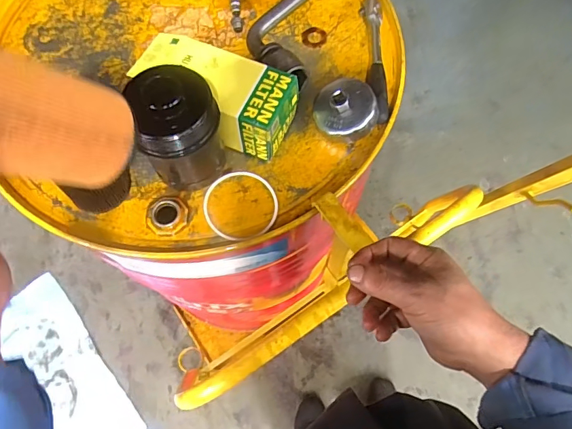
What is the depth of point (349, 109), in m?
0.505
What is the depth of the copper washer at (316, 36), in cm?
60.6
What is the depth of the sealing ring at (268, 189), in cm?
51.3
